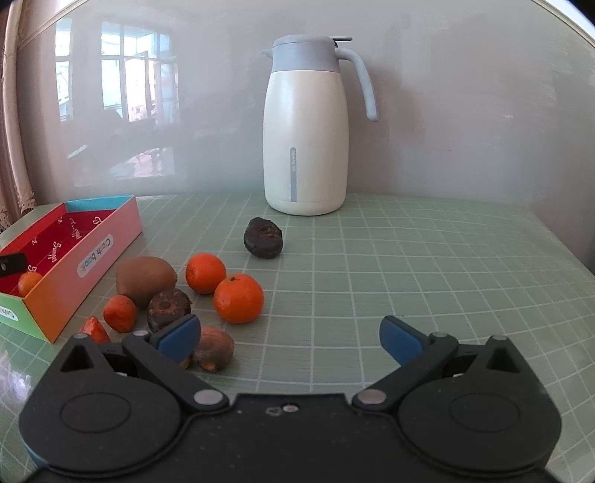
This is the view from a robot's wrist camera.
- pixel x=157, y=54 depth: 396 mm
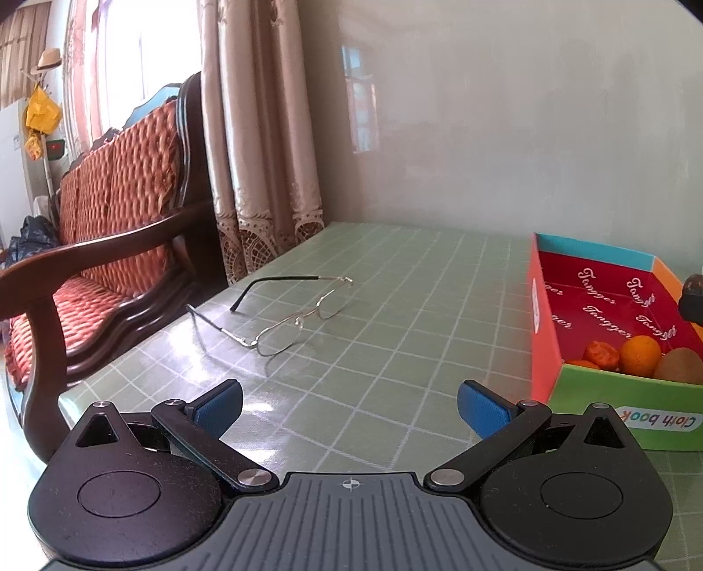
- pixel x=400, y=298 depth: 335 mm
